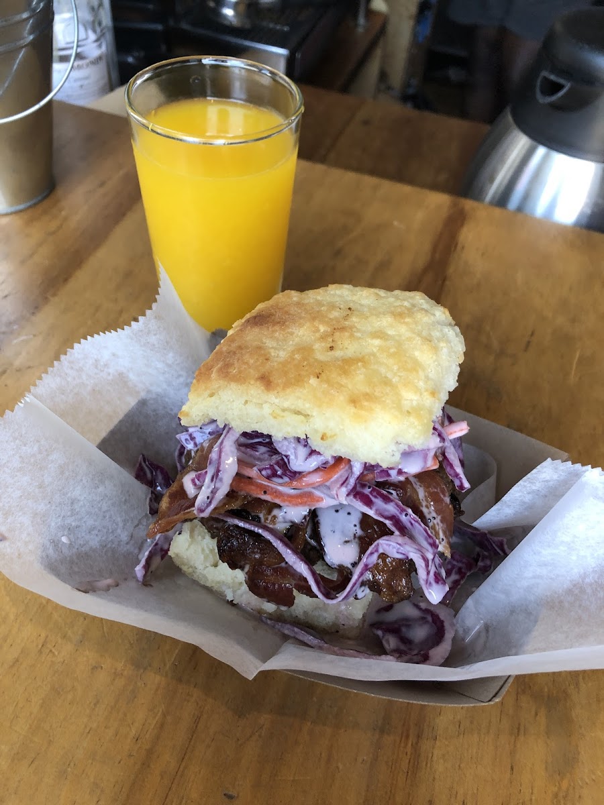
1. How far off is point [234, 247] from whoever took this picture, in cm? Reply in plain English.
Point [234, 247] appears at a camera distance of 33.3 cm.
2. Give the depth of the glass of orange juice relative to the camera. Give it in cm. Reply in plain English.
The glass of orange juice lies at roughly 31.0 cm from the camera.
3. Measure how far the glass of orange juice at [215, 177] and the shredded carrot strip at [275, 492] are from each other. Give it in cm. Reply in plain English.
The straight-line distance between the glass of orange juice at [215, 177] and the shredded carrot strip at [275, 492] is 12.8 cm.
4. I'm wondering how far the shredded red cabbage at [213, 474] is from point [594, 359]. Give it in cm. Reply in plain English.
Taking depth into account, point [594, 359] and the shredded red cabbage at [213, 474] are 19.3 cm apart.
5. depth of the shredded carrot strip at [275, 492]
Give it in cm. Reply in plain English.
The image puts the shredded carrot strip at [275, 492] at a depth of 26.1 cm.
